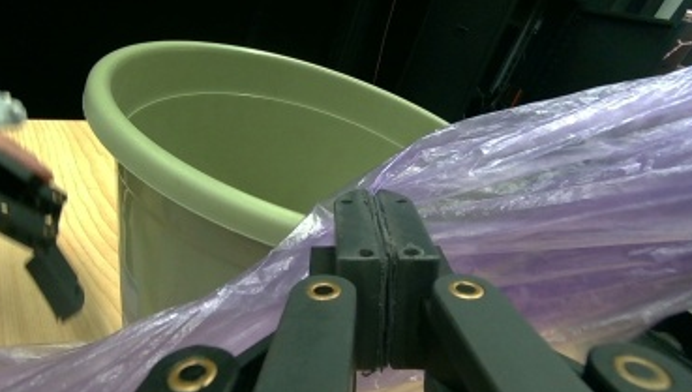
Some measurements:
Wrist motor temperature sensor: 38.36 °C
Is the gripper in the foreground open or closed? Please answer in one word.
Closed
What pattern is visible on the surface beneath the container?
The surface displays a light wood grain pattern.
Which lies at a shorter distance from the camera: the purple bag seen at <595, 201> or pixel <261, 75>?
the purple bag seen at <595, 201>
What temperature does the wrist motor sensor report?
The wrist motor sensor reports a temperature of 38.36 °C.
Work out how far pixel <222, 147> is from the camera's viewpoint. No need to be exact. Spell it out.
eleven inches
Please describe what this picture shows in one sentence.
A black robotic gripper holds translucent purple plastic beside a green bucket on a wooden surface, with part of another dark mechanical device visible at the left.
Is the green bucket seen at <246, 143> nearer the camera than pixel <25, 246> is?
nope
